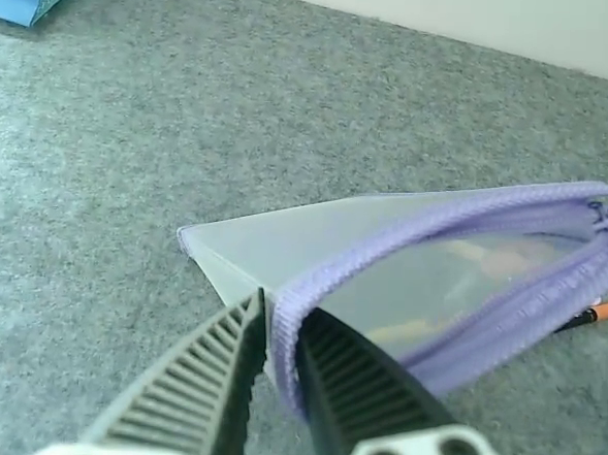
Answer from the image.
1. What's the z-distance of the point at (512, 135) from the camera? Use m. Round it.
0.41
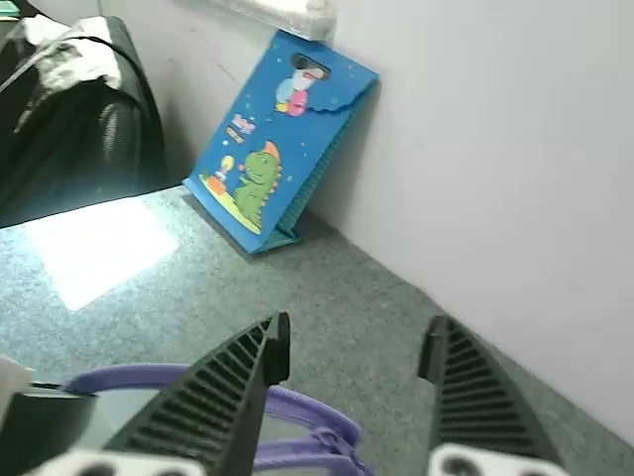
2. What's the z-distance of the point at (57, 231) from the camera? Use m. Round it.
0.55
